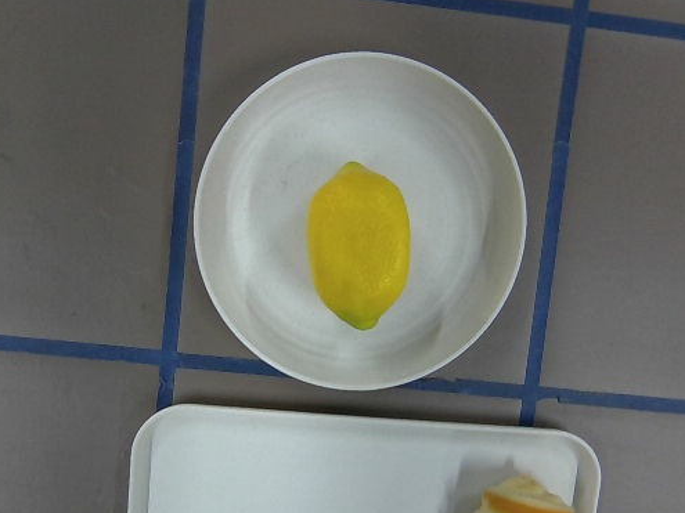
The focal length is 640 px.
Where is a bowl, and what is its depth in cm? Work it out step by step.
Position in the image: (385, 112)
Edges: (359, 51), (359, 389)
Apparent size = 389 − 51 = 338 px
Physical size ≈ 20.0 cm
Depth = focal length × physical size / apparent size = 640 × 20.0 / 338 = 37.9 cm
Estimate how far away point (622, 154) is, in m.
0.407
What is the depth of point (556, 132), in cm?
40.3
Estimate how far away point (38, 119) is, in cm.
39.0
